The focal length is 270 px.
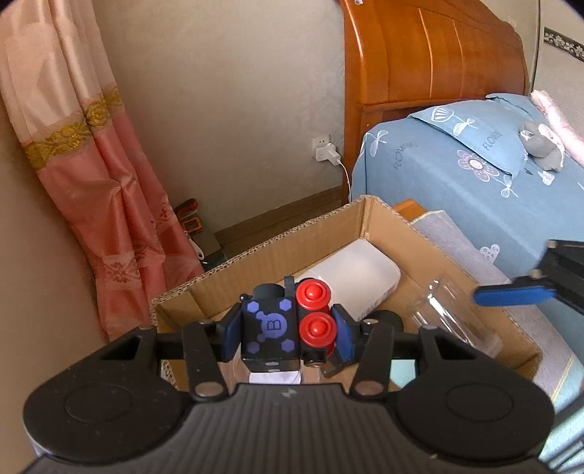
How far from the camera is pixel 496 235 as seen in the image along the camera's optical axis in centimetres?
51.8

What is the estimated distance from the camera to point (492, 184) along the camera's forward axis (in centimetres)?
59.3

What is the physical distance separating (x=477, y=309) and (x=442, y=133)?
0.82 metres

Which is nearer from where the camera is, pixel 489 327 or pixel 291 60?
pixel 489 327

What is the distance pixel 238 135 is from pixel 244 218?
1.174 ft

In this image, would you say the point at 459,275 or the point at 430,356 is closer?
the point at 430,356

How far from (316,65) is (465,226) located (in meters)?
0.71

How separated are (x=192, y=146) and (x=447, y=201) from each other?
77.9 cm

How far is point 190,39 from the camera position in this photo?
0.57 m

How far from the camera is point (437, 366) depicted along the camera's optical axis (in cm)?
6.4

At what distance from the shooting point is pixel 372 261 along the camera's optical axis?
0.25 metres

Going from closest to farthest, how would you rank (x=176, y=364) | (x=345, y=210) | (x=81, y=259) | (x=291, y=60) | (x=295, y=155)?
(x=176, y=364) < (x=345, y=210) < (x=81, y=259) < (x=291, y=60) < (x=295, y=155)

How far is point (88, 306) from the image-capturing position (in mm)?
479

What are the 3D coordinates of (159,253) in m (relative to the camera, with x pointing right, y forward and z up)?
(-0.304, 0.591, -0.022)

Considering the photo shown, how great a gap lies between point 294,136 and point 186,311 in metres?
0.88

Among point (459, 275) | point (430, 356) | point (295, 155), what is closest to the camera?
point (430, 356)

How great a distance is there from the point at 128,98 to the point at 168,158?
0.24 metres

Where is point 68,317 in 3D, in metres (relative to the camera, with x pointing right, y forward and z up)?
(-0.418, 0.377, -0.137)

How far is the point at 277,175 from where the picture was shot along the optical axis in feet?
3.43

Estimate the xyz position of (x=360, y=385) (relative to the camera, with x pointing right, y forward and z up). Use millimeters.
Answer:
(19, 62, -37)

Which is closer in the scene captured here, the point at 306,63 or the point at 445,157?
the point at 445,157

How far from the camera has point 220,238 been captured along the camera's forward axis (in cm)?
107.0

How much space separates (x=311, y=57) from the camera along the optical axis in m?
0.77
